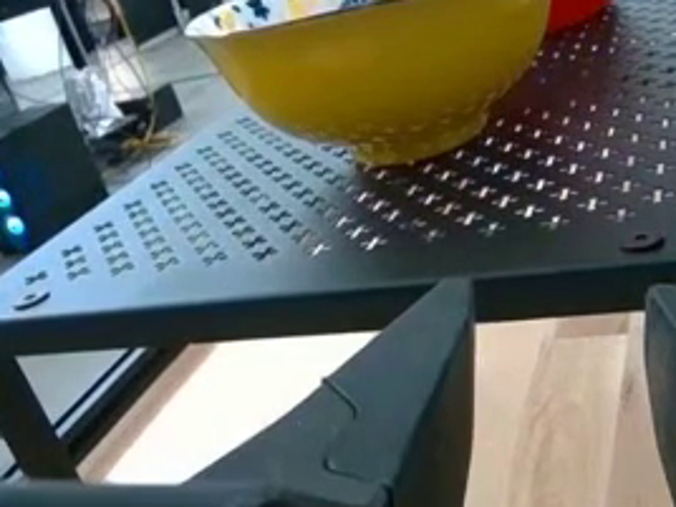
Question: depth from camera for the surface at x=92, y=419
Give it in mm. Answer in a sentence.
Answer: The distance between the lens and the surface at x=92, y=419 is 492 mm.

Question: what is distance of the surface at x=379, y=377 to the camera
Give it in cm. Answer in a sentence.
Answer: Seen from the camera, the surface at x=379, y=377 lies at a depth of 7.8 cm.

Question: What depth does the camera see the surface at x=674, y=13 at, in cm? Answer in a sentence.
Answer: The depth of the surface at x=674, y=13 is 33.4 cm.

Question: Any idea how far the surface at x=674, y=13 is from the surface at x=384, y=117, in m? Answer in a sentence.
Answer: Measured point to point, the surface at x=674, y=13 and the surface at x=384, y=117 are 0.175 m apart.

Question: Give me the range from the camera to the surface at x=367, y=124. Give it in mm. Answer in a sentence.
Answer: The z-distance from the camera to the surface at x=367, y=124 is 244 mm.

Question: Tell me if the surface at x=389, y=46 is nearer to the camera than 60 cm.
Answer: Yes

